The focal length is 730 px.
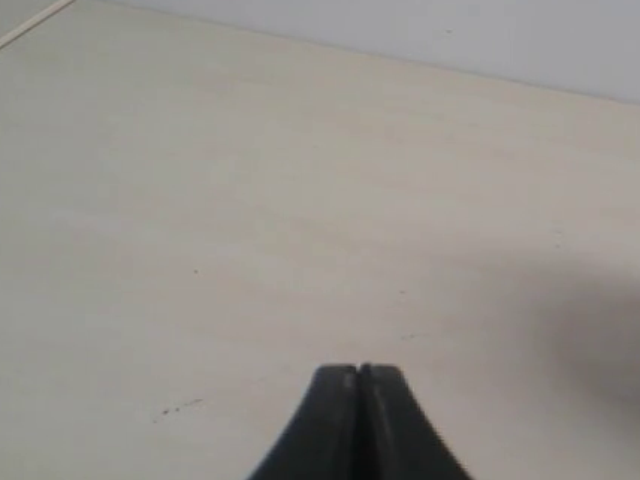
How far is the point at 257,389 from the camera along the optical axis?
34.0cm

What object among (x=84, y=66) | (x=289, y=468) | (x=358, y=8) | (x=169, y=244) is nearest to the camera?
(x=289, y=468)

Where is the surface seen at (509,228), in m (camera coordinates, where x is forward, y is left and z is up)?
(0.463, -0.121, 0.008)

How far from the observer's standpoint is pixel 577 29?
612 mm

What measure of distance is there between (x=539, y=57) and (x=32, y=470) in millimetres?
516

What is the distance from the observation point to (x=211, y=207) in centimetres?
45.0

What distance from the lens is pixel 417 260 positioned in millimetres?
426

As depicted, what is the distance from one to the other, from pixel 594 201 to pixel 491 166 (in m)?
0.075

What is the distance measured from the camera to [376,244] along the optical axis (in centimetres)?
43.6

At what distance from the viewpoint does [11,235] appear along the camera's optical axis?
0.412 meters

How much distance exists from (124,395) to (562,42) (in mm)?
476

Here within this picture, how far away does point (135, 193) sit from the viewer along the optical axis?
45.3cm

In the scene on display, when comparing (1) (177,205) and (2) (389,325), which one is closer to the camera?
(2) (389,325)

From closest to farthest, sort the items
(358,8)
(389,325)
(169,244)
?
1. (389,325)
2. (169,244)
3. (358,8)

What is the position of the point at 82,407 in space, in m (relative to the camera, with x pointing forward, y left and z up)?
(0.325, 0.101, -0.072)

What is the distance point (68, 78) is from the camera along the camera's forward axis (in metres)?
0.562

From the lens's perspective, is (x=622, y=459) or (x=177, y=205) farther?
(x=177, y=205)

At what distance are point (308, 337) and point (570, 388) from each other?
0.430 ft

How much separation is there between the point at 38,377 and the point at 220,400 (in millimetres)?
81

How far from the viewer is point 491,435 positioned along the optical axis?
1.085ft

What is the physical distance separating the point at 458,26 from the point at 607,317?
327mm

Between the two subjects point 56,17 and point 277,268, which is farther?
point 56,17

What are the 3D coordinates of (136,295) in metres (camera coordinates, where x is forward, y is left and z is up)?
(0.382, 0.093, -0.028)
